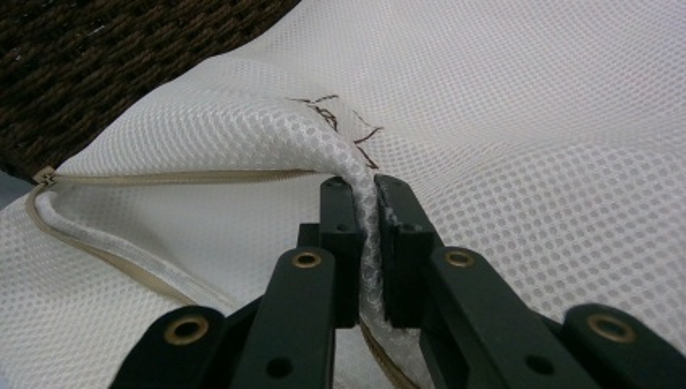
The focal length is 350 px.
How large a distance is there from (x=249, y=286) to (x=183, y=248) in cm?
4.6

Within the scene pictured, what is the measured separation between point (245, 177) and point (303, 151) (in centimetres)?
3.2

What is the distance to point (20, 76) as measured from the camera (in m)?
0.186

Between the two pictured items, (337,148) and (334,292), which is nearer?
(334,292)

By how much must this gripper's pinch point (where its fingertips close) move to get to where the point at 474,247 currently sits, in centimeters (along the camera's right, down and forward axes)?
(3.4, 1.1, 0.2)

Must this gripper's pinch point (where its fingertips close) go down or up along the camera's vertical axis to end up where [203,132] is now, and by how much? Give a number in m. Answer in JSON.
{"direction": "up", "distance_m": 0.027}

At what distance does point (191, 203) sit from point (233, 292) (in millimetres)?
51

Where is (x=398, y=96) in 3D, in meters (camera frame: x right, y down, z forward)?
(0.035, -0.061, 0.218)

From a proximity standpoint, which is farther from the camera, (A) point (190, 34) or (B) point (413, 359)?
(A) point (190, 34)

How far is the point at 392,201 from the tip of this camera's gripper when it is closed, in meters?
0.022

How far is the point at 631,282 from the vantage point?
0.311 feet

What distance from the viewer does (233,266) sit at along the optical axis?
0.164m

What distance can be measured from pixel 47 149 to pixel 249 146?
0.173m

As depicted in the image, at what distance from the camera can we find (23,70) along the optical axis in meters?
0.186

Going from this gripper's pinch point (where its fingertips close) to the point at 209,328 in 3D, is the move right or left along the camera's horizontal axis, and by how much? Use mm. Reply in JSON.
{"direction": "left", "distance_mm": 31}

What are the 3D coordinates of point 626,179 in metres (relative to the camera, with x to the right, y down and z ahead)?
(0.093, -0.005, 0.114)

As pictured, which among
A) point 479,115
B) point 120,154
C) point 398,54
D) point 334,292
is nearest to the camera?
point 334,292

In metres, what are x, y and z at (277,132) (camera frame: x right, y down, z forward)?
(-0.019, -0.018, 0.104)

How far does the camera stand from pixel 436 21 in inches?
10.38

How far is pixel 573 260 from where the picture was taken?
0.103m

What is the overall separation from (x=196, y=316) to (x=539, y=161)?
0.406ft

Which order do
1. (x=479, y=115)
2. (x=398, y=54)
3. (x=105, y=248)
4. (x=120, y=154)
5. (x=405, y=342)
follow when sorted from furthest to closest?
1. (x=398, y=54)
2. (x=479, y=115)
3. (x=105, y=248)
4. (x=120, y=154)
5. (x=405, y=342)

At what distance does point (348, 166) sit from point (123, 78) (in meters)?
0.199

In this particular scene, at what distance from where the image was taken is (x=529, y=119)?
7.35 inches

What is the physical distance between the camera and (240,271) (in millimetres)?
161

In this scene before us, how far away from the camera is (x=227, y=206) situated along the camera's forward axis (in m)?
0.174

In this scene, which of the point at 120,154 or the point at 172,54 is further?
the point at 172,54
